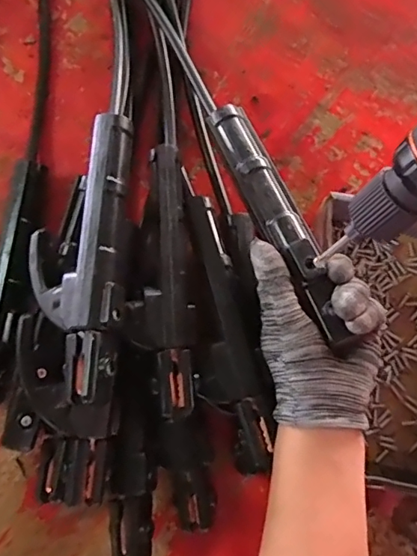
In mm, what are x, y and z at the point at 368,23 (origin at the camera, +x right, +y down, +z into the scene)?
(150, -239, 453)

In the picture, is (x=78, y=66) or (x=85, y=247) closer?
(x=85, y=247)

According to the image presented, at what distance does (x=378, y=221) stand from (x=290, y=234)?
86 mm

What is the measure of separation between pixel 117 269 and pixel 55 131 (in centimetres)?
18.0

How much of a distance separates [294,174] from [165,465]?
26.2cm

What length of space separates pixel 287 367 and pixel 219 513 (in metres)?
0.16

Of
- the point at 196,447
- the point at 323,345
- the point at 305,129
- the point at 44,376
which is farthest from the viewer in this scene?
the point at 305,129

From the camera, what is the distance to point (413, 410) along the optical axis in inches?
15.55

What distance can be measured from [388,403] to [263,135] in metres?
0.25

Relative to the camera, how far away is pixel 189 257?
1.191 ft

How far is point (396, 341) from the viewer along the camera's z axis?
40.1 cm

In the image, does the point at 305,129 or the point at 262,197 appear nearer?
the point at 262,197

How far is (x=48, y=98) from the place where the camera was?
44.5cm

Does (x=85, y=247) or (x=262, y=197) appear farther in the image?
(x=262, y=197)

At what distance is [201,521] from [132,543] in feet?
0.17

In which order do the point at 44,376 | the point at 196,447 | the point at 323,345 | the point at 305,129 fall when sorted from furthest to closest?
the point at 305,129 > the point at 196,447 > the point at 44,376 > the point at 323,345

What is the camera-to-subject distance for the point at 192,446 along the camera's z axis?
39.1cm

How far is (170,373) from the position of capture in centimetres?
33.1

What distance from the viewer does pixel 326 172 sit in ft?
1.41

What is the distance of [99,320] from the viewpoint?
1.004 ft

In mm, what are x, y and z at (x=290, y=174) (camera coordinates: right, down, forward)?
(72, -91, 430)

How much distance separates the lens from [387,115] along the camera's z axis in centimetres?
43.9

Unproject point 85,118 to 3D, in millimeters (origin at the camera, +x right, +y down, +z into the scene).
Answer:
(-112, -146, 444)
